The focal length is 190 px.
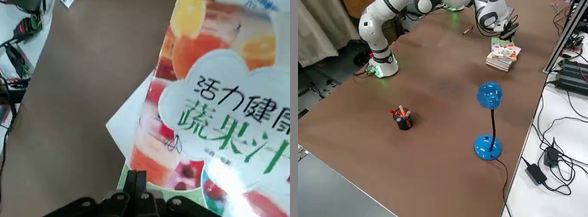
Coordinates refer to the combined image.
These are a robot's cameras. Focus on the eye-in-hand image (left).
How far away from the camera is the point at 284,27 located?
133 mm

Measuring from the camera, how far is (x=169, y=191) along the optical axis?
0.192 meters

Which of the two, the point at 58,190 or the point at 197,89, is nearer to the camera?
the point at 197,89

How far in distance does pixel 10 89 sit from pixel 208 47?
475mm

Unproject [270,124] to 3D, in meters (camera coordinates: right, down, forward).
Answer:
(0.094, 0.012, 0.141)

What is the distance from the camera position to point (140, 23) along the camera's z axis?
0.829ft

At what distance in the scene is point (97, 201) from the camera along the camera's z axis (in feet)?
1.112

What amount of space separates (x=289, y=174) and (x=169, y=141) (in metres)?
0.097

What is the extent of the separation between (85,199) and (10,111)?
0.478m

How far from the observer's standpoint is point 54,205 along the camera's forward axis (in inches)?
16.51

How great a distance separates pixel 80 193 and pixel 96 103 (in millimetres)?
182

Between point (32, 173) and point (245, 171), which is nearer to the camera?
point (245, 171)

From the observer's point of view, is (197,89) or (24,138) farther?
(24,138)

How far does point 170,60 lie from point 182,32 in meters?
0.026

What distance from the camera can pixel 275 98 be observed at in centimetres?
13.8

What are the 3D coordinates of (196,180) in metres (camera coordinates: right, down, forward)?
(0.047, 0.067, 0.176)

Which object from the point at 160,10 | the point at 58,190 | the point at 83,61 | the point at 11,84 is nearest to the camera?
the point at 160,10

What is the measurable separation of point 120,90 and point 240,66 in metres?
0.174

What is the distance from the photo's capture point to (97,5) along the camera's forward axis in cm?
29.0

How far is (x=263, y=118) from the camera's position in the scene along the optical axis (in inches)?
5.64

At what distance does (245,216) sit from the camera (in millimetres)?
155

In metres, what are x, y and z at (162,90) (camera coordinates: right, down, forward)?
(0.017, -0.017, 0.186)

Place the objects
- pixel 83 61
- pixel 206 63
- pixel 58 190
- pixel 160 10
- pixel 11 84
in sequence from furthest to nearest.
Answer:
pixel 11 84 > pixel 58 190 > pixel 83 61 > pixel 160 10 > pixel 206 63
